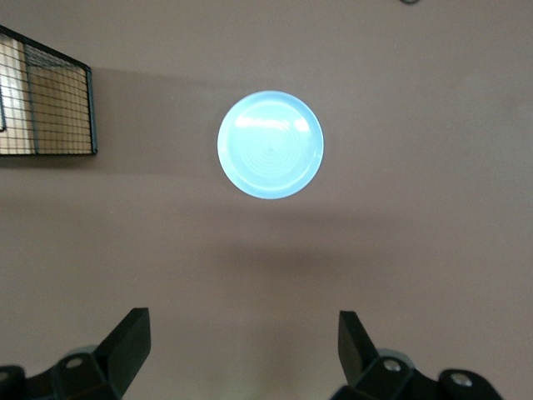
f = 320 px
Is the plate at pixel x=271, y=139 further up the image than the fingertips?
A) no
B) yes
B
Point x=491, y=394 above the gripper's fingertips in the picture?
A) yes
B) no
B
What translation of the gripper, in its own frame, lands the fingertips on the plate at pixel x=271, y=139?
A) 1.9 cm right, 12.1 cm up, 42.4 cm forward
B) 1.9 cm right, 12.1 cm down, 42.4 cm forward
A
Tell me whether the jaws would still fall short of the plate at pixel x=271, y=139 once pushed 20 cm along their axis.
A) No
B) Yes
B
